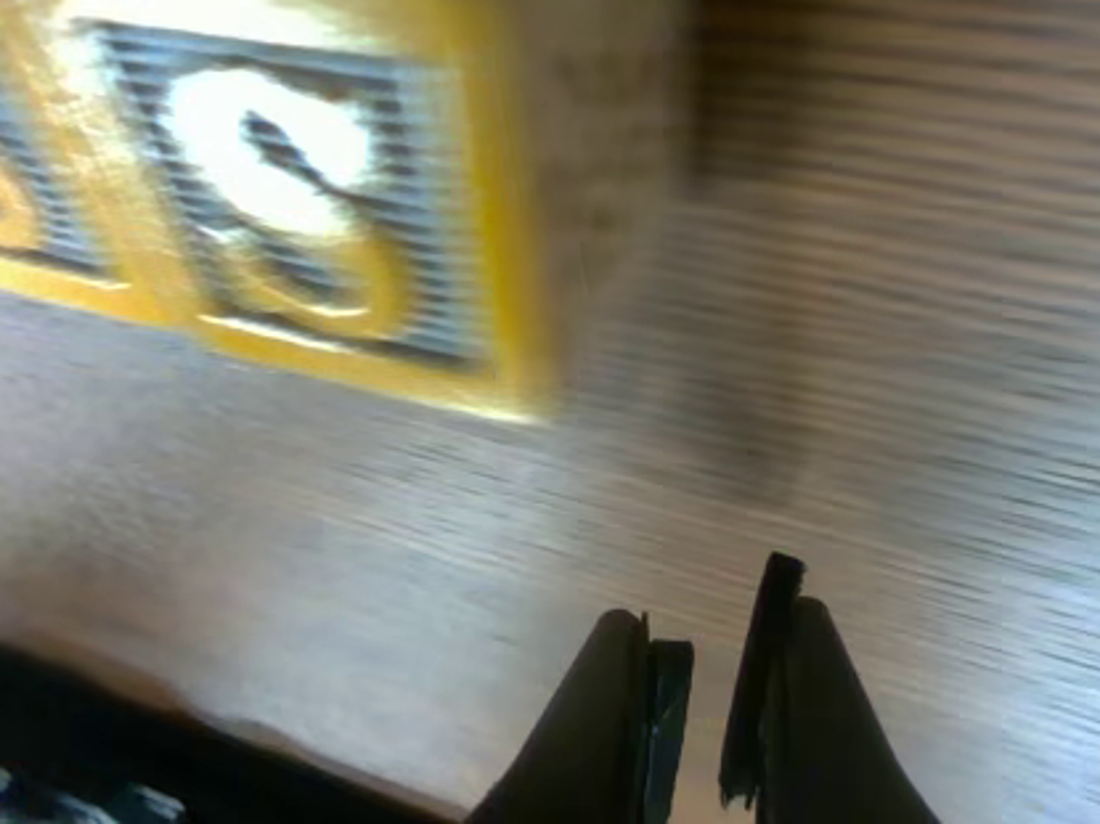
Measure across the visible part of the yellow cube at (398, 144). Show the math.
Real span ≈ 4.3 cm
Edge pixels: (102, 144), (674, 144)
Span in the image = 674 − 102 = 572 px
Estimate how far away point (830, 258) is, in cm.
8.1
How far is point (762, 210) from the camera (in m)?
0.080
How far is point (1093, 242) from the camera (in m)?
0.072
